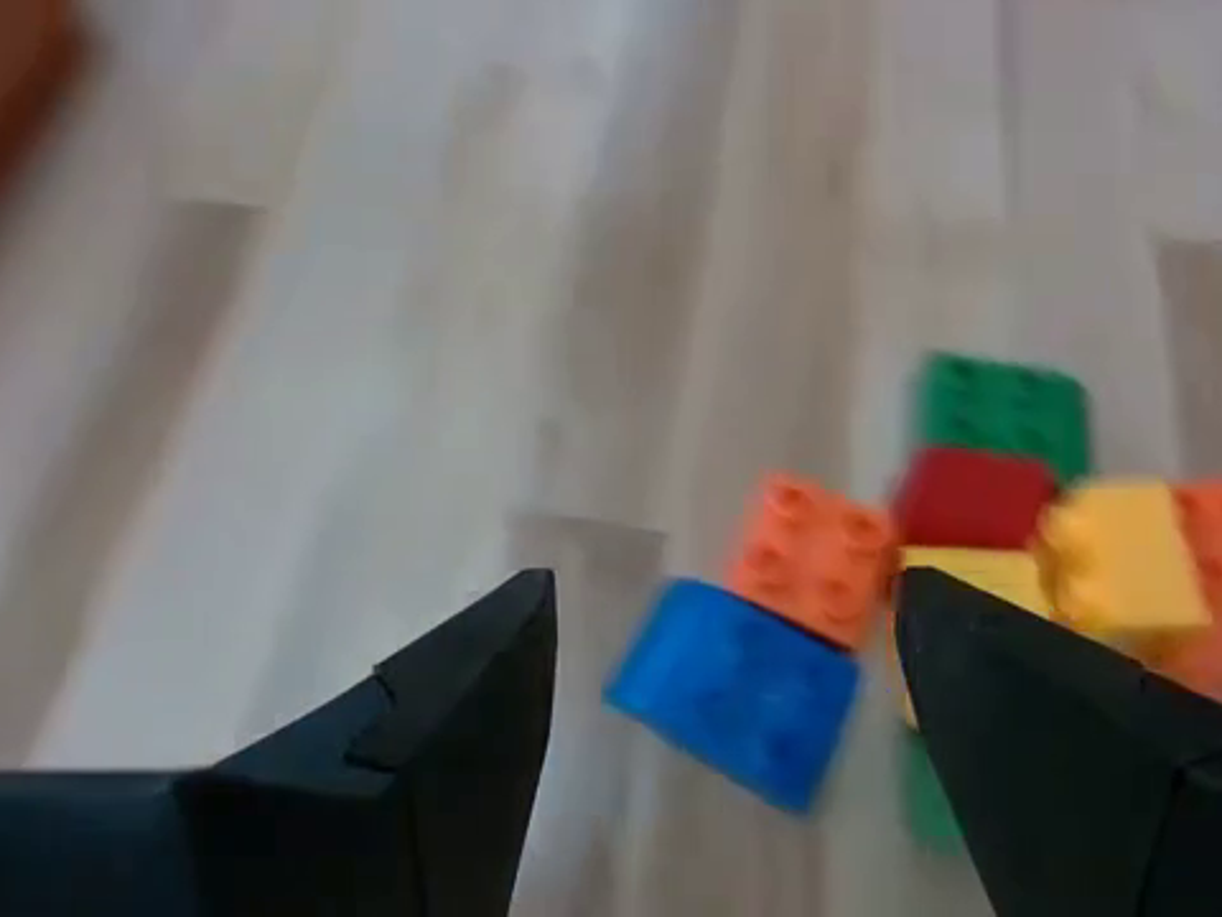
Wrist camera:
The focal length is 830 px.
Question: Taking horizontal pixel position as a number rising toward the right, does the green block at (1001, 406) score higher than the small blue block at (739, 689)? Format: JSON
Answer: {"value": "yes"}

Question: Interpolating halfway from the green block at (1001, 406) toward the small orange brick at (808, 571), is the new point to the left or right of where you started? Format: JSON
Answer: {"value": "left"}

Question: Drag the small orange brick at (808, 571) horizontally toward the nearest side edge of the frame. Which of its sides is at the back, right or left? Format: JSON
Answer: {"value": "left"}

